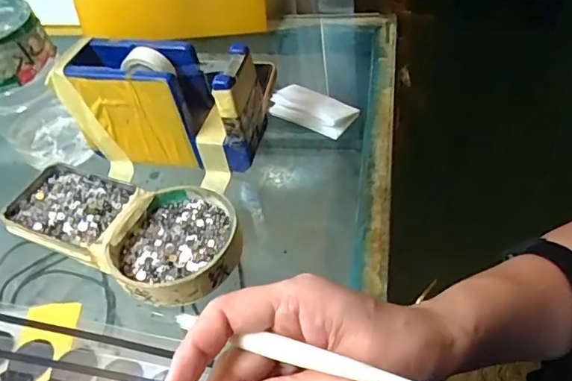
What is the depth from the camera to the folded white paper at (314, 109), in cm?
39.4
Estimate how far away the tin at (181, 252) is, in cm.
31.5
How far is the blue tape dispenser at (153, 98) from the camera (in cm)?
35.7
